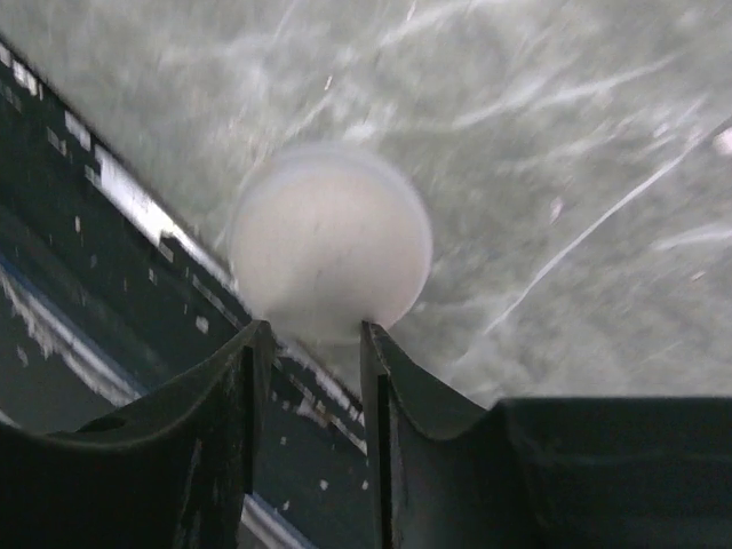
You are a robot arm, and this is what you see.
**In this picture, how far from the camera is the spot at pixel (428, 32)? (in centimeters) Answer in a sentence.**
The spot at pixel (428, 32) lies at roughly 13.3 cm from the camera.

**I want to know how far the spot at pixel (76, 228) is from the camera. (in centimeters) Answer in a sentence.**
Seen from the camera, the spot at pixel (76, 228) lies at a depth of 16.2 cm.

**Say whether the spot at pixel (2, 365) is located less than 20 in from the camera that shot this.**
Yes.

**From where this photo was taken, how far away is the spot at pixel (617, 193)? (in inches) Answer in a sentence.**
In camera coordinates, the spot at pixel (617, 193) has a depth of 5.7 in.

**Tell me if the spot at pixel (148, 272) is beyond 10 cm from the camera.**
Yes.

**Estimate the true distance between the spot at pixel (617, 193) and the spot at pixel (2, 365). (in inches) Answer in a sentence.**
In the real scene, the spot at pixel (617, 193) and the spot at pixel (2, 365) are separated by 8.7 in, point to point.

